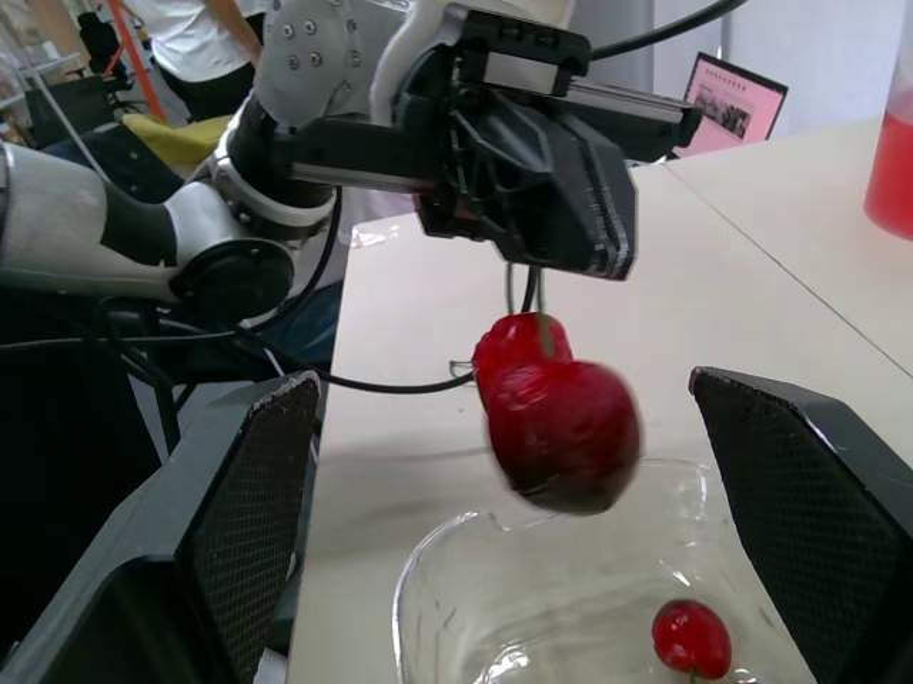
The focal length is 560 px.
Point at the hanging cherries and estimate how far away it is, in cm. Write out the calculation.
Pixel: (558, 425)
Opposite edges: (489, 429), (632, 396)
Apparent size = √((632 − 489)² + (429 − 396)²) = 147 px
Real size ≈ 2.6 cm
Distance = focal length × real size / apparent size = 560 × 2.6 / 147 = 9.9 cm
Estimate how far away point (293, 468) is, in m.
0.083
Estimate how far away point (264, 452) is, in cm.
7.4
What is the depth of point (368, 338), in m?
0.506
